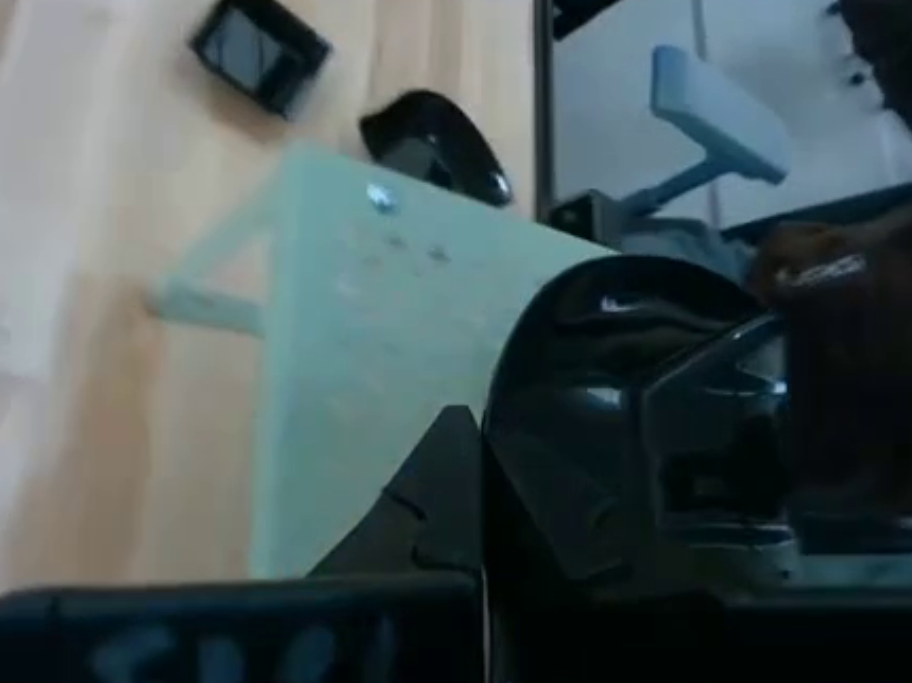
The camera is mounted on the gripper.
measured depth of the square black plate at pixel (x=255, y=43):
0.353m
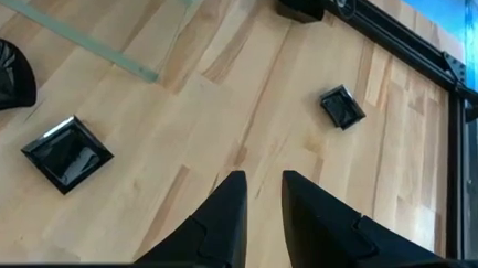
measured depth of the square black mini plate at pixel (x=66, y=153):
0.361m
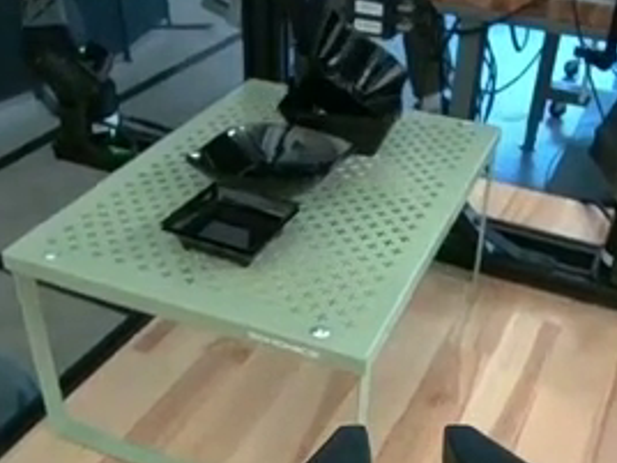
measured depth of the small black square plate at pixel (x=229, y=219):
0.450m
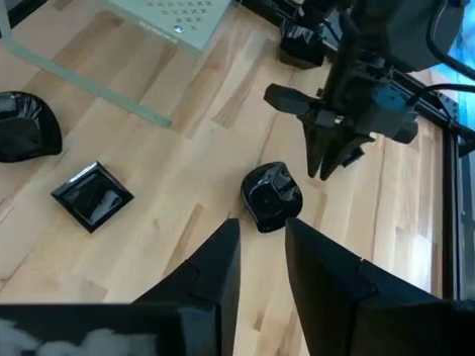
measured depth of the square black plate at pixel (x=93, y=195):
0.365m
